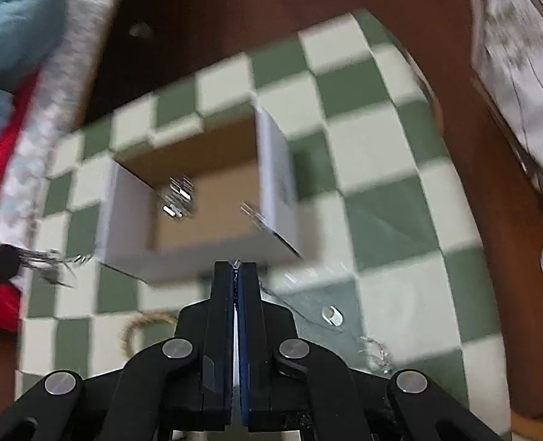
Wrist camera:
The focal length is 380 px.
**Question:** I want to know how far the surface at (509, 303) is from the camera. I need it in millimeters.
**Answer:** 614

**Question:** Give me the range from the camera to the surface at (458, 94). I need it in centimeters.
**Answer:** 81.5

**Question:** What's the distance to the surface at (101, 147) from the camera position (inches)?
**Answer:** 20.6

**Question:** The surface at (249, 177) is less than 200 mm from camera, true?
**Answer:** no

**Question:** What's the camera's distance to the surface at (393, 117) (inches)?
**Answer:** 14.1

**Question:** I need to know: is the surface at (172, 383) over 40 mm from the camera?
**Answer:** yes

